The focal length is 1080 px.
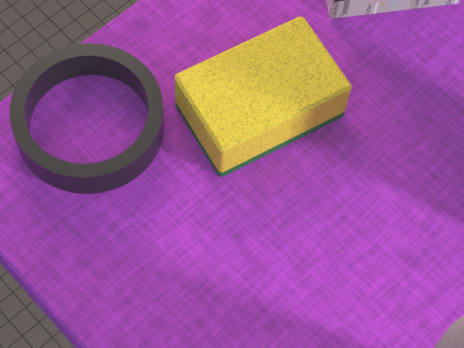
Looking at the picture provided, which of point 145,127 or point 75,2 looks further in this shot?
point 75,2

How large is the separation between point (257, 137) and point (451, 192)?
0.424 feet

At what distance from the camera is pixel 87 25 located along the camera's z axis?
170.8 centimetres

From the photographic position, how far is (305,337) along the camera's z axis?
630 millimetres

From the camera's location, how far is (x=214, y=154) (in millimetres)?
655

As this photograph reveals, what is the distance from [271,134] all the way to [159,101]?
7.3 centimetres

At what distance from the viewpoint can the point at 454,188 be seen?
674 millimetres

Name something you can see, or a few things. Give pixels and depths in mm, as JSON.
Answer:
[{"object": "sponge", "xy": [261, 96], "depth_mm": 654}]

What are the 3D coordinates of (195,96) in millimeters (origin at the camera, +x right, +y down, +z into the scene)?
(-22, -47, 652)

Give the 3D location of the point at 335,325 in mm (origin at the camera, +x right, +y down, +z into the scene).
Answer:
(61, 89, 633)

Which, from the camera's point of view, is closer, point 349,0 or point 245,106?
point 245,106

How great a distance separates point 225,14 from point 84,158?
0.141 m

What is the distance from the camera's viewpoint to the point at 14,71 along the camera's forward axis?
1667 millimetres

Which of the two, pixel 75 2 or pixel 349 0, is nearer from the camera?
pixel 349 0

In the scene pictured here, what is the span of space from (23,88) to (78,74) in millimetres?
44

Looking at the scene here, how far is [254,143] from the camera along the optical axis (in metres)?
0.653

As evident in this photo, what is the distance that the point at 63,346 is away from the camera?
1.483m

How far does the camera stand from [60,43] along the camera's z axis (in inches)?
66.59
